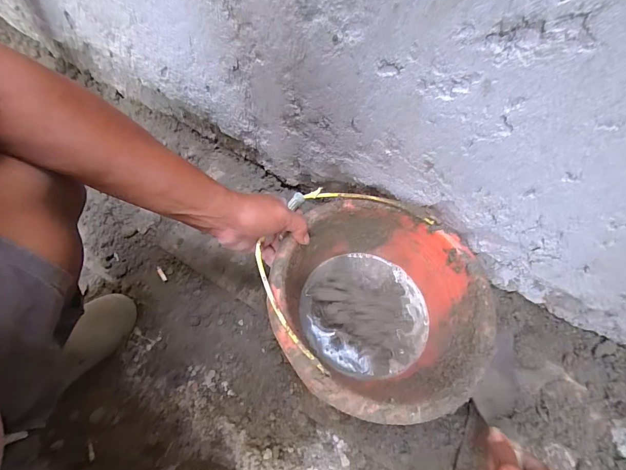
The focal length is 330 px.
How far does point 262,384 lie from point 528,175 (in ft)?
1.661

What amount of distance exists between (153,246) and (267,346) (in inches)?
12.71

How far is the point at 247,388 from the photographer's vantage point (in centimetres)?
58.0

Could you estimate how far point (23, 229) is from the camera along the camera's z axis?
12.44 inches

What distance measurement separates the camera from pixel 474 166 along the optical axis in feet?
1.378

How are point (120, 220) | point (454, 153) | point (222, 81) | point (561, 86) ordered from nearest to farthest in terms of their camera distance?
point (561, 86)
point (454, 153)
point (222, 81)
point (120, 220)

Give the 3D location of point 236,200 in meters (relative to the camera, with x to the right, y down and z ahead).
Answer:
(-0.092, -0.042, 0.401)

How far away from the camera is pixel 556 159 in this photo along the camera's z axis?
356mm

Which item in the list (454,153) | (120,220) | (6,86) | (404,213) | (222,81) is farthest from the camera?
(120,220)

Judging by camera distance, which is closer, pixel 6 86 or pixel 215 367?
pixel 6 86

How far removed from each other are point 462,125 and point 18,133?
1.431ft

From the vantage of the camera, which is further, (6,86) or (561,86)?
(561,86)

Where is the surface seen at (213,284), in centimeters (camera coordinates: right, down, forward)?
(-19.3, 9.6, 65.0)

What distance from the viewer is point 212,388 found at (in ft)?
1.926

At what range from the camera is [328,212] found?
1.552ft

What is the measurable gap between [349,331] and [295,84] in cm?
37.9

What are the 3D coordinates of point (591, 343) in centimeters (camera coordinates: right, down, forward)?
(46.8, 18.2, 56.3)

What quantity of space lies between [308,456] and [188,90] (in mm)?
698

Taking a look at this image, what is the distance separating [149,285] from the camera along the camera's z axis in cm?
66.3

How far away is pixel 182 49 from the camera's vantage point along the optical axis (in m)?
0.573

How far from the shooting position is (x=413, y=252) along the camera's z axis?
526 mm

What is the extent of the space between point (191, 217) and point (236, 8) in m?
0.285

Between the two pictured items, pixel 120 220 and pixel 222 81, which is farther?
pixel 120 220
